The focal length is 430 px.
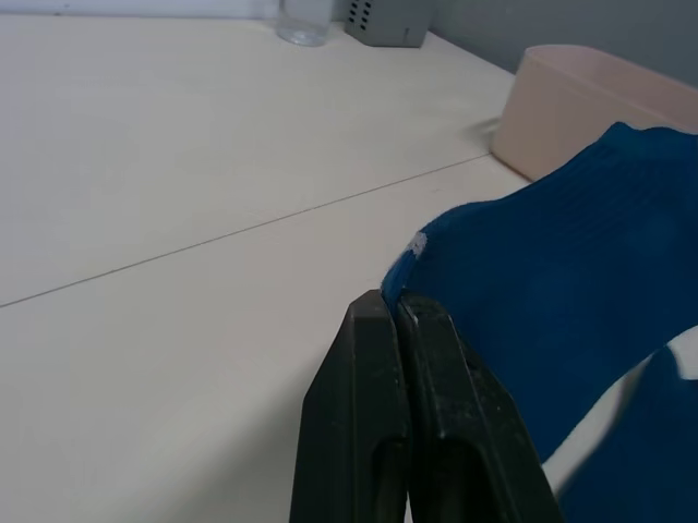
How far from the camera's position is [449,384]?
62 millimetres

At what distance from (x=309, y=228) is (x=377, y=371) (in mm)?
245

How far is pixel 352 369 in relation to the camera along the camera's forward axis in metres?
0.063

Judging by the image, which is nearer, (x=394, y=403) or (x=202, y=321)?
(x=394, y=403)

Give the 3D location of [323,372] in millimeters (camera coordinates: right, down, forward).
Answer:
(-4, 18, 68)

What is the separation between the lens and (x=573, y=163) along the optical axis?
0.134 meters

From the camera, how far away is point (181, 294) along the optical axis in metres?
0.239

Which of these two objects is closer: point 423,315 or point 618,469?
point 423,315

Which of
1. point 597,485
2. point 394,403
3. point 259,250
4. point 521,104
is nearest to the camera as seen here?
point 394,403

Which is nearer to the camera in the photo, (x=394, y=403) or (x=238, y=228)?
(x=394, y=403)

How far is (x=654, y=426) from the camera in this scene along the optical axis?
8.21 inches

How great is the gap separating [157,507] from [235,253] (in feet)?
0.491

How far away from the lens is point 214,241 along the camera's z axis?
0.276 meters

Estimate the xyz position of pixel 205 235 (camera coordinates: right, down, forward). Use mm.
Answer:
(-93, -16, 278)

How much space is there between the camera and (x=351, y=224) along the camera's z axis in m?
0.314

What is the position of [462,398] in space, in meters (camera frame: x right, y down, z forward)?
(0.016, 0.020, 0.061)

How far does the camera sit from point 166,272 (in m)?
0.249

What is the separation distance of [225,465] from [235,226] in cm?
16.3

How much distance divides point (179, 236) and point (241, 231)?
3.9 centimetres

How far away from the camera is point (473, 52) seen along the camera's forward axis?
2.486 feet

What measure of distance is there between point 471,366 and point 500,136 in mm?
393

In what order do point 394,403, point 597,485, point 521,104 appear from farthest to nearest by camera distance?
point 521,104 > point 597,485 > point 394,403
